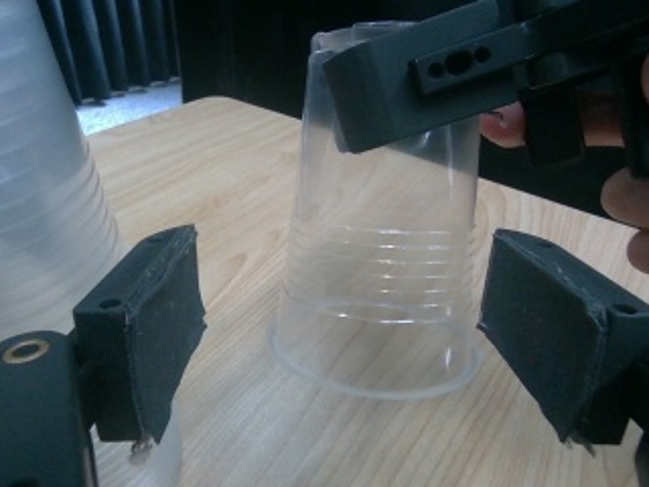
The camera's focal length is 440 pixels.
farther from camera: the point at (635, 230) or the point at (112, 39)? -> the point at (112, 39)
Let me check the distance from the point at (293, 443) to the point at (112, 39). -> 235 cm
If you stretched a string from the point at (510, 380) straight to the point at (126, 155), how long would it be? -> 36 cm
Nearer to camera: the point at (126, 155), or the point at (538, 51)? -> the point at (538, 51)
